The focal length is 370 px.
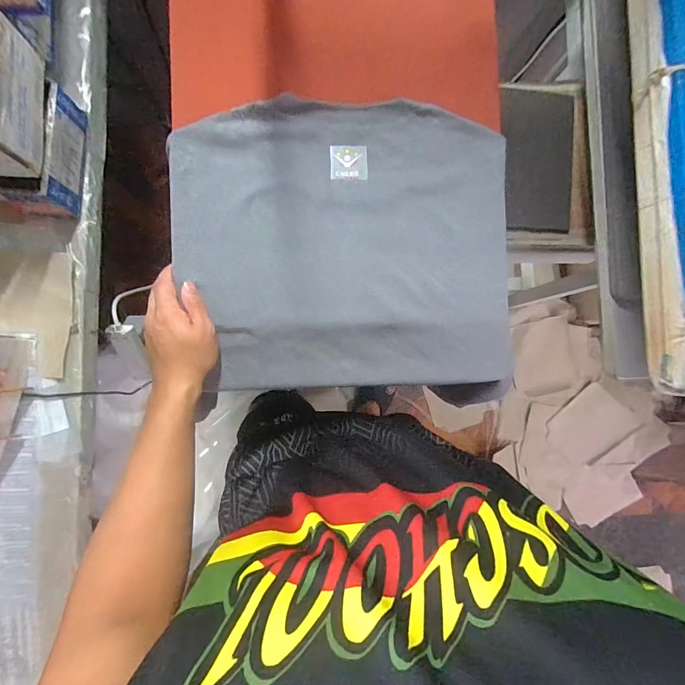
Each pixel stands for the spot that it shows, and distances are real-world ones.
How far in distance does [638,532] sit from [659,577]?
172mm

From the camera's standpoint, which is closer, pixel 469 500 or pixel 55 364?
pixel 469 500

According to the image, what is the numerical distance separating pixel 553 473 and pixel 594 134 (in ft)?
4.266

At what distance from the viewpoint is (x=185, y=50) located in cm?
43.5

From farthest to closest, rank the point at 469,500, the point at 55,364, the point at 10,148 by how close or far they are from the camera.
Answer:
the point at 55,364 → the point at 10,148 → the point at 469,500

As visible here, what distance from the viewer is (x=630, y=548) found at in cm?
147.4

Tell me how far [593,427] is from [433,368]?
1.266m

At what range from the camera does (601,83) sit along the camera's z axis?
50.0 cm

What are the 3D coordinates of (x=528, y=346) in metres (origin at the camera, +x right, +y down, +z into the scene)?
(0.680, 0.015, 1.355)

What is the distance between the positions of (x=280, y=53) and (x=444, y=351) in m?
0.418

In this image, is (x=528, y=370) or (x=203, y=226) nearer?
(x=203, y=226)

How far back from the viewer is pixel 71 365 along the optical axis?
537mm

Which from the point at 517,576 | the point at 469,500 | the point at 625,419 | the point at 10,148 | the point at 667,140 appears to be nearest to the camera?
the point at 517,576

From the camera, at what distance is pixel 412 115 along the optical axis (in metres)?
0.447

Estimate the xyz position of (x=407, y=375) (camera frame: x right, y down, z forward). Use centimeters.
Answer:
(8.0, 4.1, 45.5)

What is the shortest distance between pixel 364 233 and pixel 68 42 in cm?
56.0

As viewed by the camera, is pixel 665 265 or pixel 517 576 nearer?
pixel 517 576

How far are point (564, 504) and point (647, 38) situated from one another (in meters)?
1.498

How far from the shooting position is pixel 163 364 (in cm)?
38.9

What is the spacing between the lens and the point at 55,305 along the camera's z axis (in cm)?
54.8

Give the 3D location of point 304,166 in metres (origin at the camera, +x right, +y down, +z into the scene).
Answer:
(-0.045, -0.209, 0.439)

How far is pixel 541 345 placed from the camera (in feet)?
4.447

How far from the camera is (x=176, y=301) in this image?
1.346 feet
